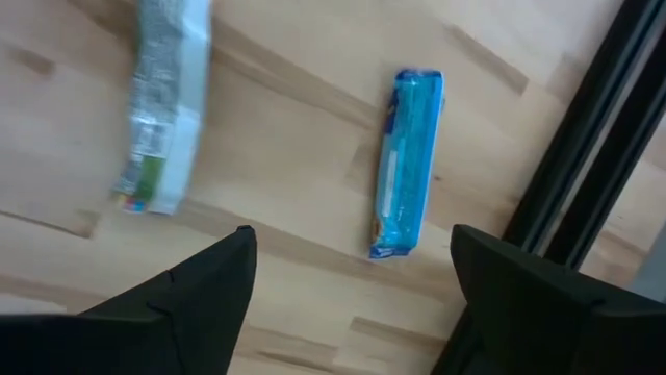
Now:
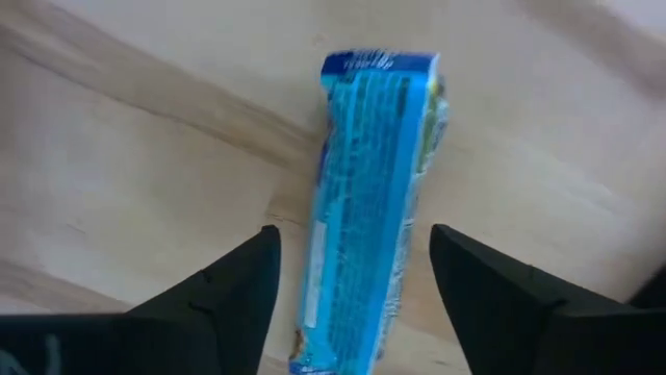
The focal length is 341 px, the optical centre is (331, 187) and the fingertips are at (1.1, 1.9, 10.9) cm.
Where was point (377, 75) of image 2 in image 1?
[421, 79]
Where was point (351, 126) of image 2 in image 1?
[412, 101]
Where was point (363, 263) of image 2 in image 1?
[414, 171]
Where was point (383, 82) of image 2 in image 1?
[424, 82]
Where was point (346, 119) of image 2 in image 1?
[408, 98]
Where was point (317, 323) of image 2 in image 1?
[389, 213]
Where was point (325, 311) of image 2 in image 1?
[394, 204]
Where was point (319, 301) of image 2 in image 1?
[391, 198]
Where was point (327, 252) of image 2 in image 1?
[397, 166]
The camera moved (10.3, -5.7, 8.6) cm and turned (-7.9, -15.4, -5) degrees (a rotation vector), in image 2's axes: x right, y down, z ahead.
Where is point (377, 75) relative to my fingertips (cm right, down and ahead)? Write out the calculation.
Match in image 1: (421, 79)
Lens distortion: small
Corrected for the turn = (421, 79) rotated by (7.9, 15.4, 5) degrees = (552, 21)
Disparity in x = 552 - 377 = 175 px
Pixels from centre = 552 - 331 = 221 px
Depth = (focal length * move right - pixels from centre * move ahead) / disparity = (341 * 10.3 - 221 * 8.6) / 175 = (3512.3 - 1900.6) / 175 = 1611.7 / 175 = 9.2 cm
Right of the camera = (x - centre x) * depth / focal length = (377 - 331) * 9.2 / 341 = 1.2 cm
Down from the camera = (y - centre y) * depth / focal length = (75 - 187) * 9.2 / 341 = -3.0 cm
Offset = (right, down, depth) - fingertips = (1.2, -3.0, 9.2) - (1.1, 1.9, 10.9) = (0.1, -4.9, -1.7) cm
Would the fingertips close on that exact spot? no
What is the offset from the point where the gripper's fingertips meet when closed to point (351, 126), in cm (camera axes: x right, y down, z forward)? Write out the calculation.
Match in image 1: (412, 101)
Lens distortion: small
Corrected for the turn = (412, 101) rotated by (7.9, 15.4, 5) degrees = (536, 48)
Disparity in x = 536 - 351 = 185 px
Pixels from centre = 536 - 331 = 205 px
Depth = (focal length * move right - pixels from centre * move ahead) / disparity = (341 * 10.3 - 205 * 8.6) / 185 = (3512.3 - 1763) / 185 = 1749.3 / 185 = 9.5 cm
Right of the camera = (x - centre x) * depth / focal length = (351 - 331) * 9.5 / 341 = 0.6 cm
Down from the camera = (y - centre y) * depth / focal length = (126 - 187) * 9.5 / 341 = -1.7 cm
Offset = (right, down, depth) - fingertips = (0.6, -1.7, 9.5) - (1.1, 1.9, 10.9) = (-0.5, -3.6, -1.4) cm
Would the fingertips close on that exact spot? no
